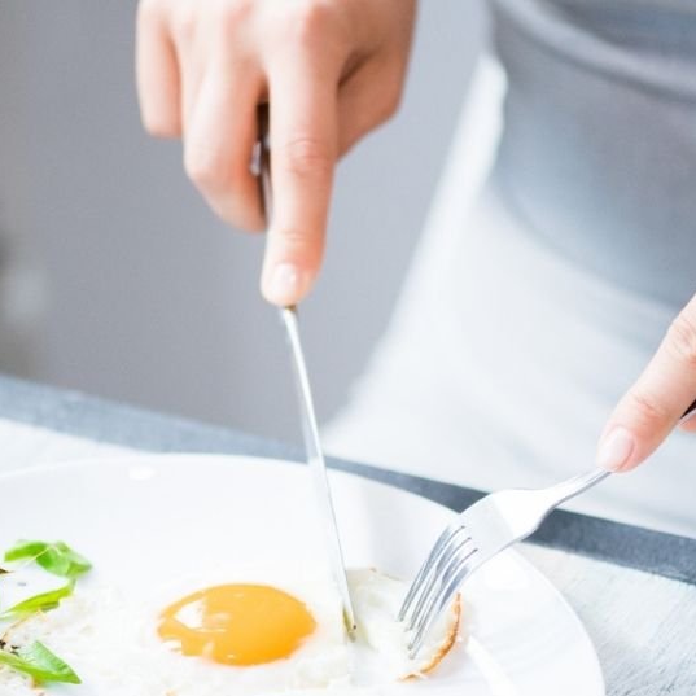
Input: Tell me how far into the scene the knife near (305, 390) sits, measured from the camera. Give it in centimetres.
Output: Roughly 64.4 cm.
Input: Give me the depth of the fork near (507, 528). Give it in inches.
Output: Roughly 24.0 in.
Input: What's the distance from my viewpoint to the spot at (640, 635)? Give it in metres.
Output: Roughly 0.621 m.
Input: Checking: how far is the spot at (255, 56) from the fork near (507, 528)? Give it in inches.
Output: Roughly 7.8 in.
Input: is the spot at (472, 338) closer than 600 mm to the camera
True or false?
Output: False.
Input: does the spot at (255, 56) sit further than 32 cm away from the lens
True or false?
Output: True.
